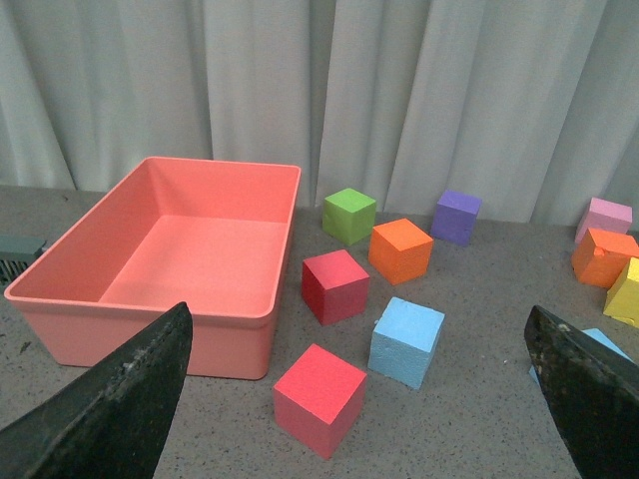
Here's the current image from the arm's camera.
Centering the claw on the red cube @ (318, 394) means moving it 11 mm left and 207 mm down.
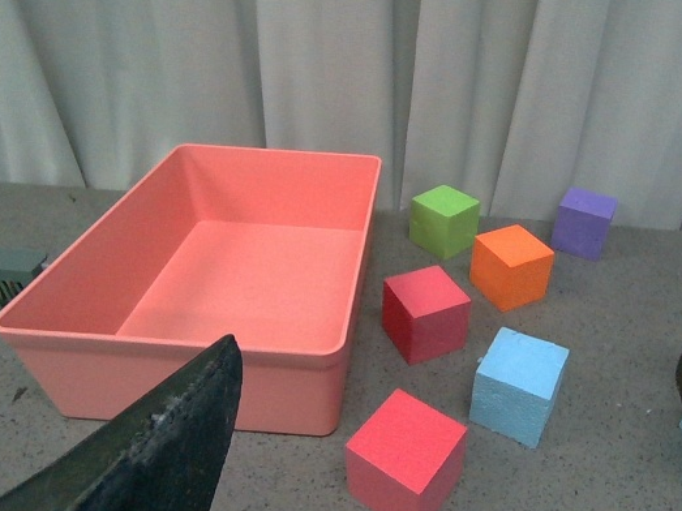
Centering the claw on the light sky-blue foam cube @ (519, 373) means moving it 76 mm right and 206 mm down.
